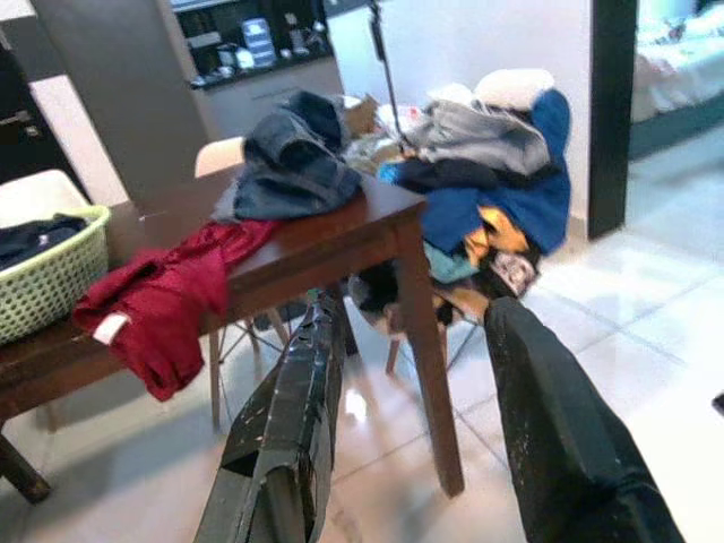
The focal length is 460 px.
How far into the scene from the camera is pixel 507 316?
0.093m

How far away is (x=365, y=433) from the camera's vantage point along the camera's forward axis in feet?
3.650

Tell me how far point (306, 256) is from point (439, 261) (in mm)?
293

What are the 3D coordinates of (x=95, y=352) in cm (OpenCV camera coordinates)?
(-30.4, 9.4, 51.9)

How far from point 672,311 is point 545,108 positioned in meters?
0.716

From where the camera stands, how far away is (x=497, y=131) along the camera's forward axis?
804mm

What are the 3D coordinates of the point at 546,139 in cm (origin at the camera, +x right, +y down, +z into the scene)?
(33.5, -23.7, 83.6)

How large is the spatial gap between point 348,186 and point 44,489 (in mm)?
1155

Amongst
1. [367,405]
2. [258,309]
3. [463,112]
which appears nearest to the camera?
[258,309]

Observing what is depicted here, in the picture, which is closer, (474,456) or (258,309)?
(258,309)

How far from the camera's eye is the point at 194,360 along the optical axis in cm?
52.5

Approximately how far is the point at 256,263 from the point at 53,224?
314 mm

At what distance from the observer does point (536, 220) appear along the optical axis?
822 mm

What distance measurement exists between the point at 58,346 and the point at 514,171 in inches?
28.50

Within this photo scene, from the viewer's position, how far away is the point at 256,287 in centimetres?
56.4

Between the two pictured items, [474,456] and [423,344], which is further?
[474,456]

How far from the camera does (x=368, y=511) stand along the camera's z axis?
931 millimetres

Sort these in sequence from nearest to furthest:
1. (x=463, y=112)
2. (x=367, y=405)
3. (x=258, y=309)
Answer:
(x=258, y=309), (x=463, y=112), (x=367, y=405)

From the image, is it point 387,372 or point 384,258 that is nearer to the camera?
point 384,258

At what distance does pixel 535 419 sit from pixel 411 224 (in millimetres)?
554

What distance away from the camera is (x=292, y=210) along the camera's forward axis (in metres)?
0.651

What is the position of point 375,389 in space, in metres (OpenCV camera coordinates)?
(0.030, 0.322, 1.233)

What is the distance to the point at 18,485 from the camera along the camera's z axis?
3.678ft
